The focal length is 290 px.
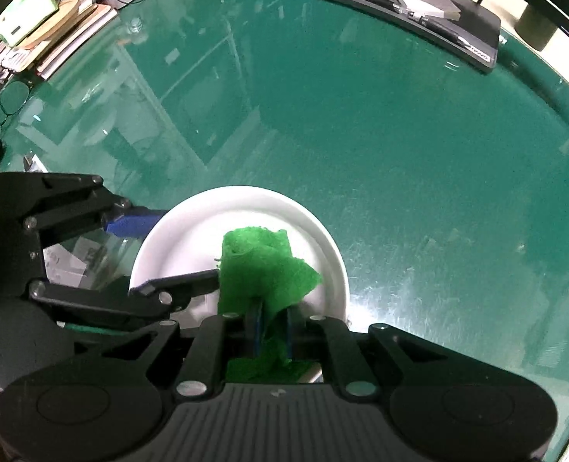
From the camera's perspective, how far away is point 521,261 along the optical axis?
179 mm

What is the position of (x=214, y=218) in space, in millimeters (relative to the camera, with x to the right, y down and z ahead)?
(-36, -7, 145)

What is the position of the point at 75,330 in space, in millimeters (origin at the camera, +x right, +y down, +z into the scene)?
(-83, 39, 88)

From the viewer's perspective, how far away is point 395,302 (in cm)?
18.0

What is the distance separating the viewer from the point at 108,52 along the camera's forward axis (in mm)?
263

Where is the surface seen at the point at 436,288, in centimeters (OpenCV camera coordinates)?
(10.7, 4.0, 18.0)

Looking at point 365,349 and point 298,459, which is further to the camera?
point 365,349

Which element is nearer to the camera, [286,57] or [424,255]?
[424,255]

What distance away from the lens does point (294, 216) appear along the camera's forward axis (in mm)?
136

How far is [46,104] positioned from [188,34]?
0.209 m

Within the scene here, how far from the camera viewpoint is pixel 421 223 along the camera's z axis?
192 mm

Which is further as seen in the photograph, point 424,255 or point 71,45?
point 71,45

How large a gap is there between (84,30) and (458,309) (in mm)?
546

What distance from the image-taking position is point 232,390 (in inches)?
2.09

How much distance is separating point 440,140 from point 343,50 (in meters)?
0.126

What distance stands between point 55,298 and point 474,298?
252mm

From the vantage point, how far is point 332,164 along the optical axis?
0.206 meters

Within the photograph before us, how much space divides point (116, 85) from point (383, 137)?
27.2 cm

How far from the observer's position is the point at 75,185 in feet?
0.448

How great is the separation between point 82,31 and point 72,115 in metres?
0.169

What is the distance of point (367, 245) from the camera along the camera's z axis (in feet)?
0.625

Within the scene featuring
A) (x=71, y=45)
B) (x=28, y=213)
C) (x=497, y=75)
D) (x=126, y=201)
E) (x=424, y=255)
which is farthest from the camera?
(x=71, y=45)

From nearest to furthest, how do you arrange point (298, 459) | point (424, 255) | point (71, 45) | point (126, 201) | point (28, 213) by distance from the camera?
point (298, 459)
point (28, 213)
point (126, 201)
point (424, 255)
point (71, 45)
